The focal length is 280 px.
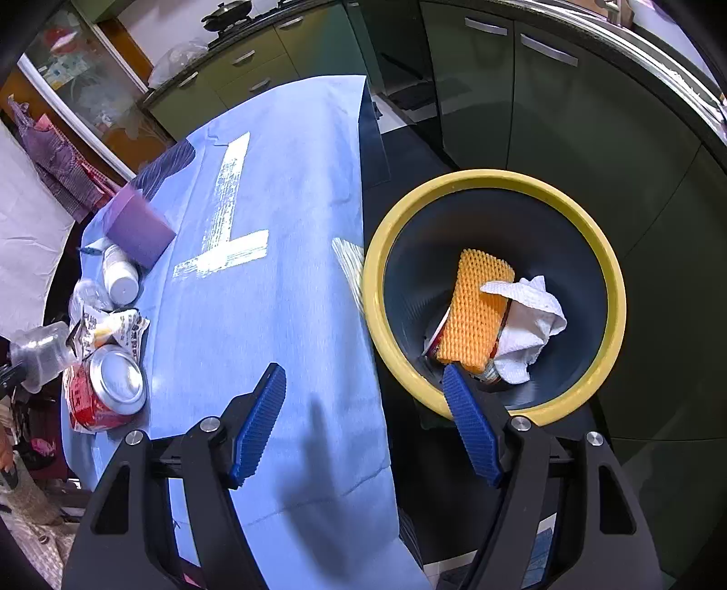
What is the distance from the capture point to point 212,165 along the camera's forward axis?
29.5cm

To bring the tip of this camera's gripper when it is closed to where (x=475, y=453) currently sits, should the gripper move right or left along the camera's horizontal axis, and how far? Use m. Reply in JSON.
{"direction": "right", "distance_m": 0.036}

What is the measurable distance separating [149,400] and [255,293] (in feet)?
0.504

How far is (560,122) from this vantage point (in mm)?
346

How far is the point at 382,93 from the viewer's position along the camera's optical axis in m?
1.356

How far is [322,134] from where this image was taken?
25.4 centimetres

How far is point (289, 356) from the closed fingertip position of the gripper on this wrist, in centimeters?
6.2

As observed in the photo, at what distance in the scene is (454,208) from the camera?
0.859 ft

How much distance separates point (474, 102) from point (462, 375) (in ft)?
2.700

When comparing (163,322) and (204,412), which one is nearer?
(204,412)

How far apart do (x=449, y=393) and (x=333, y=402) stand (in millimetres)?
74

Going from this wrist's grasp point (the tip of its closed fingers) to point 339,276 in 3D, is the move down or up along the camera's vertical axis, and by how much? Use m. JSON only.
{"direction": "up", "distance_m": 0.053}

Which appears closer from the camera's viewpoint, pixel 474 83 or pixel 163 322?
pixel 163 322

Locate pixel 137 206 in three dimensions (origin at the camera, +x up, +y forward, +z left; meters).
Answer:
(0.099, 0.213, 0.235)

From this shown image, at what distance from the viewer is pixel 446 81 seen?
0.658 metres

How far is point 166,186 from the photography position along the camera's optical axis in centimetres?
32.9

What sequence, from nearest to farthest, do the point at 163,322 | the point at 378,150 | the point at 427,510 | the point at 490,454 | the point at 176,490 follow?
1. the point at 490,454
2. the point at 176,490
3. the point at 163,322
4. the point at 378,150
5. the point at 427,510

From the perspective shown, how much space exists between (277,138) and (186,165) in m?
0.179

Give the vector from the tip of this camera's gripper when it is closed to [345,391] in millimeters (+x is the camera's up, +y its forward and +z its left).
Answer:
(-20, 35, 10)

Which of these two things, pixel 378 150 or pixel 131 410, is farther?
pixel 378 150

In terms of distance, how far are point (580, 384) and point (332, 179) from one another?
0.871ft

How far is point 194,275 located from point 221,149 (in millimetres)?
198

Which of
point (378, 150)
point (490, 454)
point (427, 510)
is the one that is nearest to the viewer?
point (490, 454)

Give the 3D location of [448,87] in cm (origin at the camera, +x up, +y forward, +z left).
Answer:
(68.2, 67.3, -28.2)

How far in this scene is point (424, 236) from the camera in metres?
0.271

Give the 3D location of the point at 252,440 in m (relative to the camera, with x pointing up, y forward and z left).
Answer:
(-0.045, 0.076, 0.035)

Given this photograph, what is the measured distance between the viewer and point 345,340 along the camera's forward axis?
18.1cm
